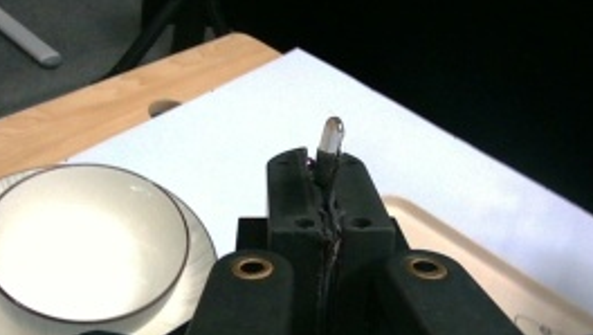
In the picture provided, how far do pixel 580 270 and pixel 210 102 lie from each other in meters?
0.43

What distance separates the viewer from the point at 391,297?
7.2cm

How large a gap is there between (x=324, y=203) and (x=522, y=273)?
0.43m

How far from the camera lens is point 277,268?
7.3 centimetres

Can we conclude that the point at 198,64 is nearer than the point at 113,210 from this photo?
No

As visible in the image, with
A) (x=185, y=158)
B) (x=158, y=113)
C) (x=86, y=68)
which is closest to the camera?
(x=185, y=158)

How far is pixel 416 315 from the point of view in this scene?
65 millimetres

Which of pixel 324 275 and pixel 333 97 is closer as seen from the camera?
pixel 324 275

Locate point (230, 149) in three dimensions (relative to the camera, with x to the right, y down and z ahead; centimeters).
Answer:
(-6.7, -1.8, 48.7)

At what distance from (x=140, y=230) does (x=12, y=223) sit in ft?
0.25

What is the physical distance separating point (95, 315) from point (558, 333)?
38.3 cm

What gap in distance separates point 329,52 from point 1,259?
3.543ft

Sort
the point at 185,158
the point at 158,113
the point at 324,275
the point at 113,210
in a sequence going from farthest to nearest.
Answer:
the point at 158,113
the point at 185,158
the point at 113,210
the point at 324,275

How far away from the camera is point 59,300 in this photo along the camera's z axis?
26.7 centimetres

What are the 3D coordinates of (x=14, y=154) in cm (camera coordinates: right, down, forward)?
(-25.0, -1.2, 41.6)

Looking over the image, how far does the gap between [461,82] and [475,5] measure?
149mm

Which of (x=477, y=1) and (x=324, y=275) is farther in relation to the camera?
(x=477, y=1)

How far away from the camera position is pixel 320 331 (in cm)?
8.5

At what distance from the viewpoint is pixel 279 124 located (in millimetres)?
548

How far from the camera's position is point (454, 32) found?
3.267ft

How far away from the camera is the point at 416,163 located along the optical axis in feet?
1.90

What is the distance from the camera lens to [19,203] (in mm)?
277

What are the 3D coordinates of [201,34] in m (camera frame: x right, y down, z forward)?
(-0.329, -0.453, 1.658)
